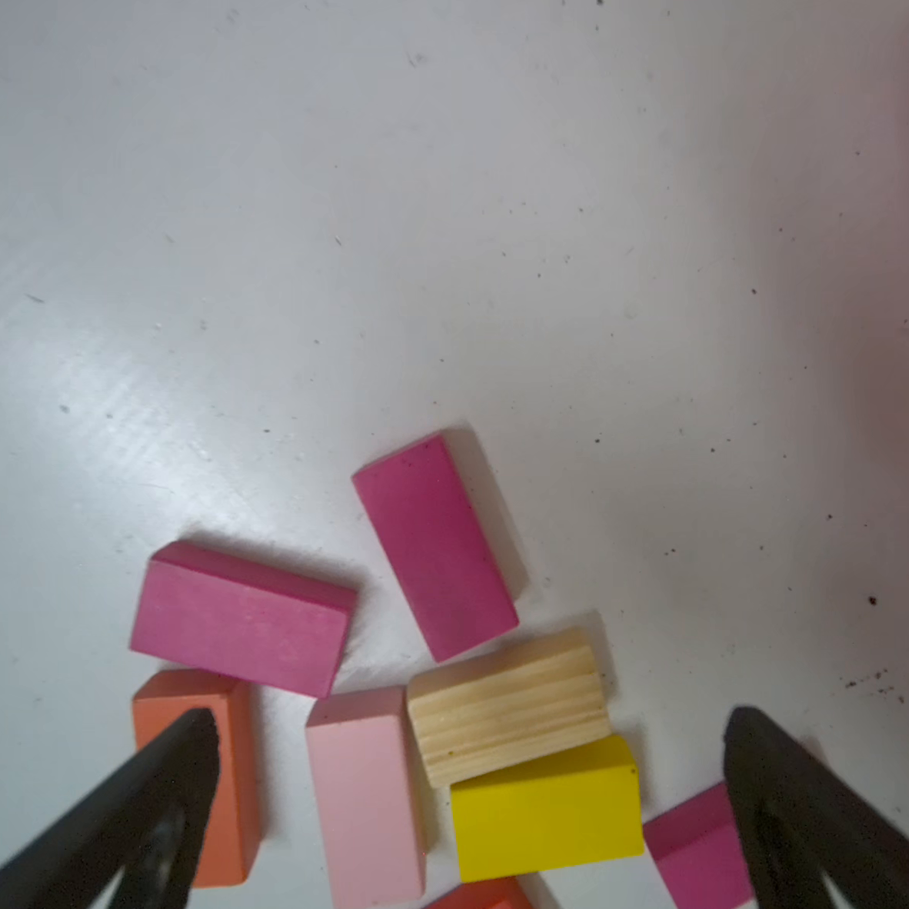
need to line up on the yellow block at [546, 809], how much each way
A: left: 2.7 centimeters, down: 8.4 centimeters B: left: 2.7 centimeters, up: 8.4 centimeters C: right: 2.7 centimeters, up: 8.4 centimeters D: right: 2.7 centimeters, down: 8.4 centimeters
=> D: right: 2.7 centimeters, down: 8.4 centimeters
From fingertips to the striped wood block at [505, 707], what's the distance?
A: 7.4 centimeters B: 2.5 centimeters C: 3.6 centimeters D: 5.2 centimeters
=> A: 7.4 centimeters
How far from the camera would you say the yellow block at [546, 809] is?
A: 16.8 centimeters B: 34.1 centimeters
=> A: 16.8 centimeters
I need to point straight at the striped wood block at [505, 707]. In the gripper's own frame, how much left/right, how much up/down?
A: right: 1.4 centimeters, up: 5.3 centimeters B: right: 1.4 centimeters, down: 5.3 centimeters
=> B: right: 1.4 centimeters, down: 5.3 centimeters
